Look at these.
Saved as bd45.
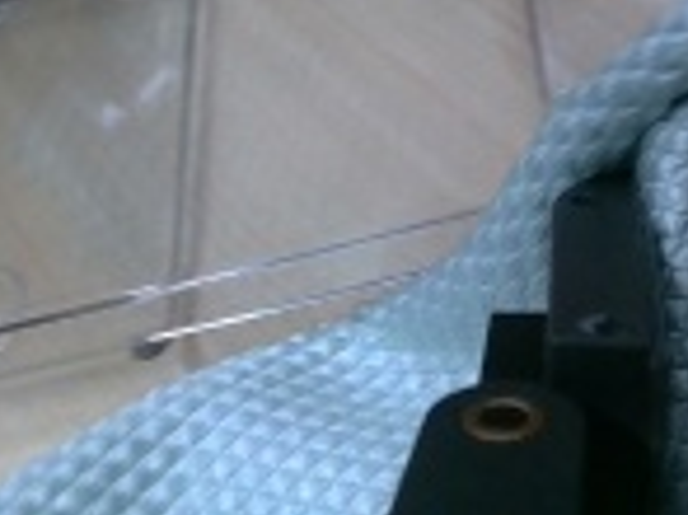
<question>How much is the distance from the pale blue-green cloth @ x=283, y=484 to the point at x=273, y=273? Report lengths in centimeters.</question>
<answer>Looks like 5.1 cm.</answer>
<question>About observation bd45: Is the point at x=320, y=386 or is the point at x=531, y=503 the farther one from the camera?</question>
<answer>The point at x=320, y=386 lies farther out.</answer>
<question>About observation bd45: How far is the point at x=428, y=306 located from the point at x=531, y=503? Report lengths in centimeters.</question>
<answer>It's about 5.3 cm.</answer>
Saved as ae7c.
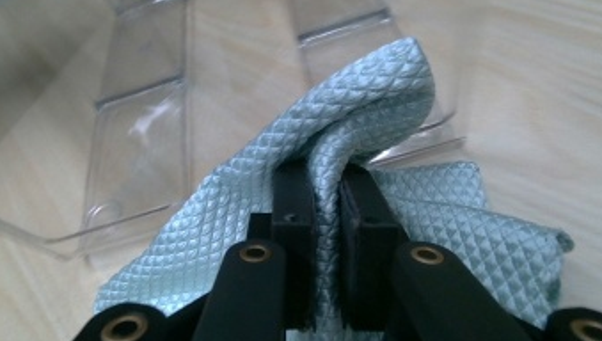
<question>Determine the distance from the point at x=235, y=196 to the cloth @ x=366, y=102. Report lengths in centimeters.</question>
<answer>My estimate is 3.9 cm.</answer>
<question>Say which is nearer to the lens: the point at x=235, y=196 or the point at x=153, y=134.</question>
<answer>The nearer one is the point at x=235, y=196.</answer>
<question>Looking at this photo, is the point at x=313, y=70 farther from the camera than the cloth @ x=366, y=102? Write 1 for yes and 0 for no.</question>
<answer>1</answer>
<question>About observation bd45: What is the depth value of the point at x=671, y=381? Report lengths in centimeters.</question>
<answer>Close to 8.7 cm.</answer>
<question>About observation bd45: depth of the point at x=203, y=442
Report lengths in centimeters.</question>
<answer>Depth: 10.6 cm.</answer>
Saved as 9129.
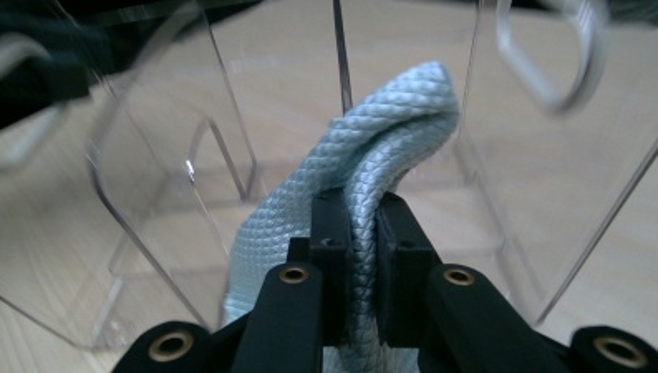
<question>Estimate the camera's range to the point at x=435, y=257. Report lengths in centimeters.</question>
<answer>Maybe 7.3 cm.</answer>
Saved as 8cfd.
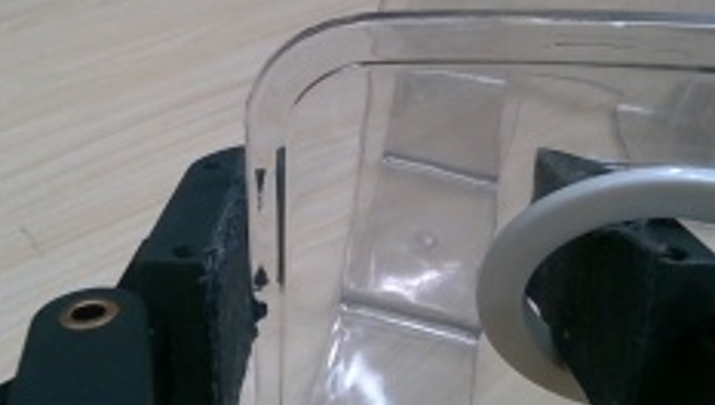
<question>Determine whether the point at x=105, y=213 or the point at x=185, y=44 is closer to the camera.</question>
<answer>The point at x=105, y=213.</answer>
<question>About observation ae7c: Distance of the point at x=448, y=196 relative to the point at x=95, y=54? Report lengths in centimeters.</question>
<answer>approx 21.5 cm</answer>
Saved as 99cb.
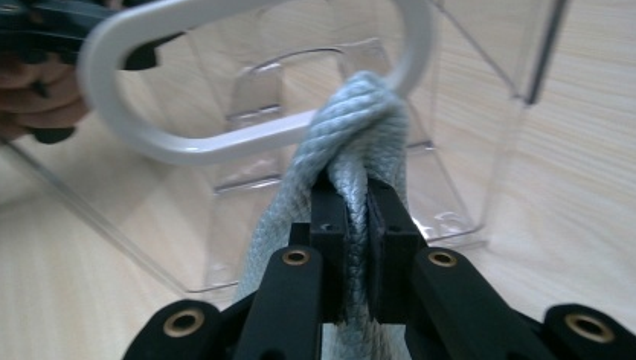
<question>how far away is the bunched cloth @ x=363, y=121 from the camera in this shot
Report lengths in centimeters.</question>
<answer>Close to 8.9 cm.</answer>
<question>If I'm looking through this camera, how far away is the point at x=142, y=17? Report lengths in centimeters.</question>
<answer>Its depth is about 12.3 cm.</answer>
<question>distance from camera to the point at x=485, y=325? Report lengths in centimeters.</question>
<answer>It's about 5.0 cm away.</answer>
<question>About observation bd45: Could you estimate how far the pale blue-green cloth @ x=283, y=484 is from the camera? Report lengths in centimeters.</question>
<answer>Around 10.2 cm.</answer>
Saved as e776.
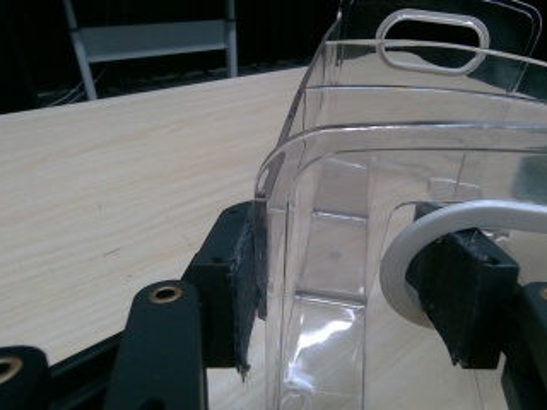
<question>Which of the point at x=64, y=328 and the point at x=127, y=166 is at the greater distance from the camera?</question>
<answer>The point at x=127, y=166 is the more distant one.</answer>
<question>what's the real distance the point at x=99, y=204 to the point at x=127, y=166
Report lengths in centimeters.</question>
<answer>Around 5.4 cm, point to point.</answer>
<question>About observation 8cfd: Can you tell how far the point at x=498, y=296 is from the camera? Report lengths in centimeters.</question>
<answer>About 9.1 cm from the camera.</answer>
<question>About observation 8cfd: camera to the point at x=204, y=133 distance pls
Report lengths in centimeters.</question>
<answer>I'd say 29.0 cm.</answer>
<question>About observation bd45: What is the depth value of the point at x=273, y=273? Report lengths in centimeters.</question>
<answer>Roughly 14.9 cm from the viewpoint.</answer>
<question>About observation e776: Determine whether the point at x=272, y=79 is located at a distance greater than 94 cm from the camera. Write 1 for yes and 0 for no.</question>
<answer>0</answer>
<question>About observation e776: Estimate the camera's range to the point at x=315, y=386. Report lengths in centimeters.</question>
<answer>Its depth is about 17.8 cm.</answer>
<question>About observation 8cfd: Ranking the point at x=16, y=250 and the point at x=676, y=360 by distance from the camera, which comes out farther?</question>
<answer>Farther: the point at x=16, y=250</answer>
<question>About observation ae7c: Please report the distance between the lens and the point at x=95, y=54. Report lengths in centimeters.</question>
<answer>Close to 22.2 cm.</answer>
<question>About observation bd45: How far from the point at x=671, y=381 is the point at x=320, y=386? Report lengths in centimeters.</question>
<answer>~4.0 cm</answer>
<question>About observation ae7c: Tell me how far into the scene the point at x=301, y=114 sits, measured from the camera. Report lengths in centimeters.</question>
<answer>Estimated at 8.9 cm.</answer>
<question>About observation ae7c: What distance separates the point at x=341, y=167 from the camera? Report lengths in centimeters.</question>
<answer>Roughly 9.3 cm.</answer>
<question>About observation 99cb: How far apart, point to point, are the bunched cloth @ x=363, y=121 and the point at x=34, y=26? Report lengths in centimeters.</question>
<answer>roughly 14.2 cm</answer>
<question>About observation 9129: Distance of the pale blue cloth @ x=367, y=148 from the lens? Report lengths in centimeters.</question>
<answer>It's roughly 9.4 cm from the lens.</answer>
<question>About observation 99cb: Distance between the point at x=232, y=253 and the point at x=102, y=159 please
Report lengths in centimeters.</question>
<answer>About 18.0 cm.</answer>
